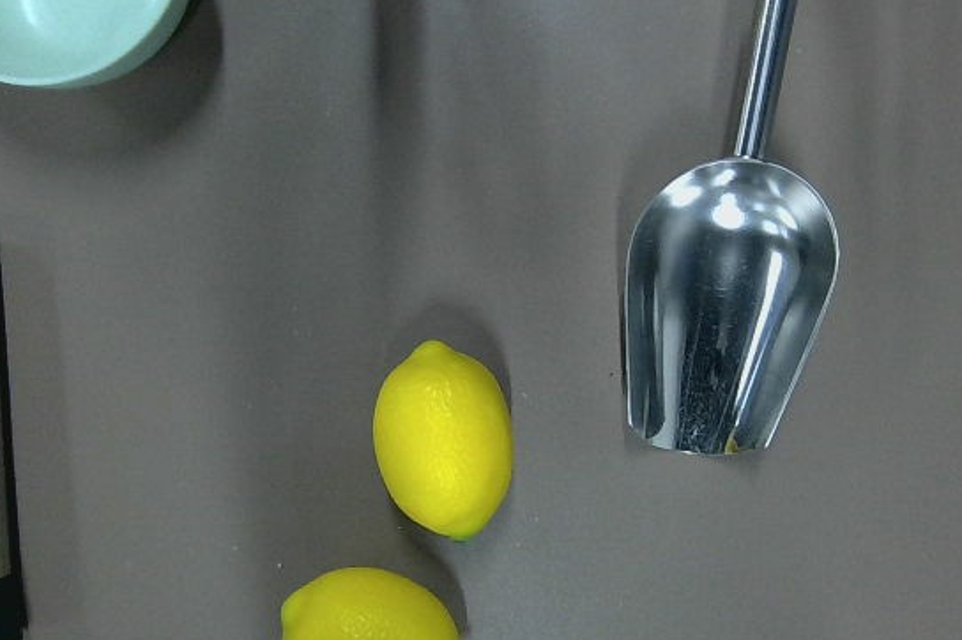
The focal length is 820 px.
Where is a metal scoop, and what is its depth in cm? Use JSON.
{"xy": [732, 248], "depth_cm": 37.9}
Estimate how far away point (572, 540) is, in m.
0.420
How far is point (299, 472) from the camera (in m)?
0.419
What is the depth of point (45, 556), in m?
0.420
